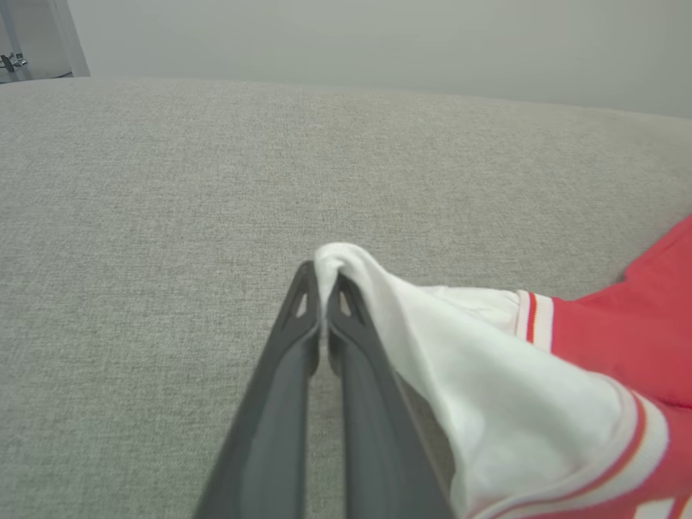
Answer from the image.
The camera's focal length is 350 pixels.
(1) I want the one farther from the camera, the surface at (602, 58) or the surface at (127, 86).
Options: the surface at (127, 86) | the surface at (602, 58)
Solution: the surface at (602, 58)
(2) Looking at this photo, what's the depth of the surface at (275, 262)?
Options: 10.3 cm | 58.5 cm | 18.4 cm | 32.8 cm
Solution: 18.4 cm
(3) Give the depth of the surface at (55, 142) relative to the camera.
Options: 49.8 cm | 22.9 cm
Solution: 22.9 cm
